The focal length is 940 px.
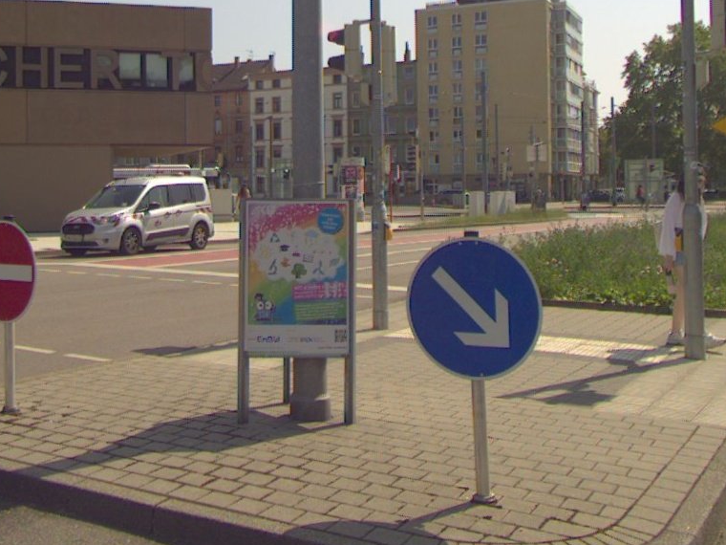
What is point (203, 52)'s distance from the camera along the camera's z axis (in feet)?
106

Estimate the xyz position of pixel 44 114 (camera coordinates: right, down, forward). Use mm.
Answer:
(-10634, -5013, 30017)

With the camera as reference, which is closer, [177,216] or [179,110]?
[177,216]

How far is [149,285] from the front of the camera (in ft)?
44.2

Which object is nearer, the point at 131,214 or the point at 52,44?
the point at 131,214

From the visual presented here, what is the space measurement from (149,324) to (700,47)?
19.4 ft

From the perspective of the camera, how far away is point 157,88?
31.6 metres

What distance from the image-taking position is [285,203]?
5.48 meters

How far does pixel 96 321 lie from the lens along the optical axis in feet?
32.6

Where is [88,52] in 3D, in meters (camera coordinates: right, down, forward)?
(-9.33, -7.12, 30.46)

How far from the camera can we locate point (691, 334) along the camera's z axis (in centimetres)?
882

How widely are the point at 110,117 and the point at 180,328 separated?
2292 cm

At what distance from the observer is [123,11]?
30833 millimetres

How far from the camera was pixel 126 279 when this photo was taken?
14.0 meters

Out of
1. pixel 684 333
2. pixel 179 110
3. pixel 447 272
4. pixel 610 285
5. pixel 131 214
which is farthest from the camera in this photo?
pixel 179 110

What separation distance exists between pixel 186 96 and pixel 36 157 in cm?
554

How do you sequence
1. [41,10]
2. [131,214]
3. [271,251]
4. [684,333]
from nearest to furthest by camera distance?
[271,251] < [684,333] < [131,214] < [41,10]

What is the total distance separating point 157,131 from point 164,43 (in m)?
2.94

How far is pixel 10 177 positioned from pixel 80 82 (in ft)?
12.7

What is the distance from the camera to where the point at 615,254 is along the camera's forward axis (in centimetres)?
1401

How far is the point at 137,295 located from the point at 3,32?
67.7 feet

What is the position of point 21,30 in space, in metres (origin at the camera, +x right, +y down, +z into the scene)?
(-11.29, -7.65, 29.40)

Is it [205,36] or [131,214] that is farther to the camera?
[205,36]
